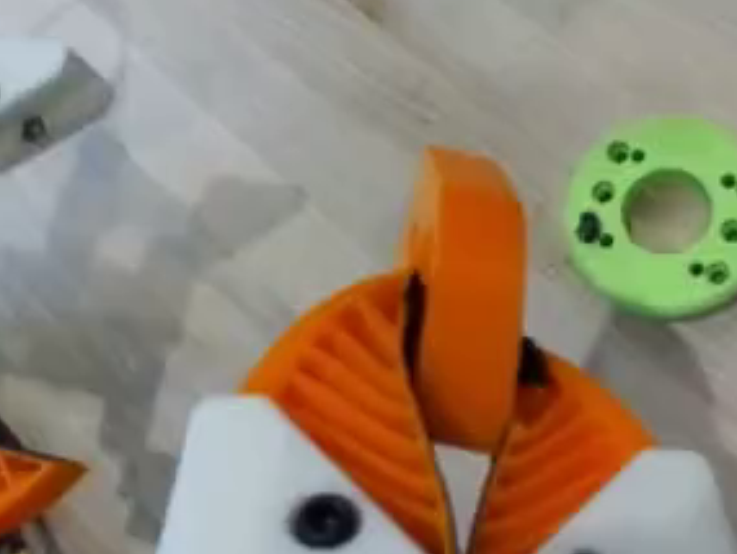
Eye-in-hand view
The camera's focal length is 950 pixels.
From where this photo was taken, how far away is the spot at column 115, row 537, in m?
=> About 0.479 m from the camera.
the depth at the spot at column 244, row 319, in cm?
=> Close to 47.8 cm.
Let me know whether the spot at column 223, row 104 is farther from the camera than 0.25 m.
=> Yep
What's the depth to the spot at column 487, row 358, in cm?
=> It's about 18.2 cm away.
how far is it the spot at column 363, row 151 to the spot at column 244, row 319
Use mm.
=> About 103 mm apart.
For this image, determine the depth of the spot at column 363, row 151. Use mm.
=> Looks like 473 mm.
